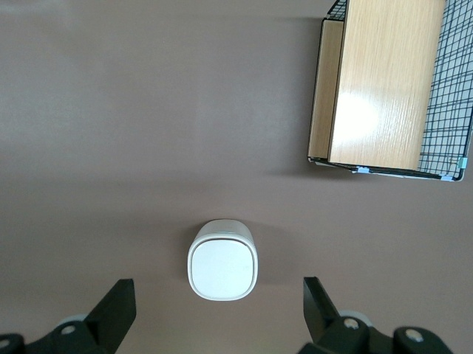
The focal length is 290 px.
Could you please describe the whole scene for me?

A white object with a rounded-square top sits on a plain greyish-brown surface, near the two dark jaws of a gripper. At the top right is a black wire basket with light wood-grain pieces in it.

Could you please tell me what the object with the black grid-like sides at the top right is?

A wire basket.

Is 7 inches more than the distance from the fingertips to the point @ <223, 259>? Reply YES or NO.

NO.

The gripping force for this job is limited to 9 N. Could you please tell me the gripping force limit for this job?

The gripping force limit is 9 N.

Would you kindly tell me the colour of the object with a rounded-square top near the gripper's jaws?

It is white.

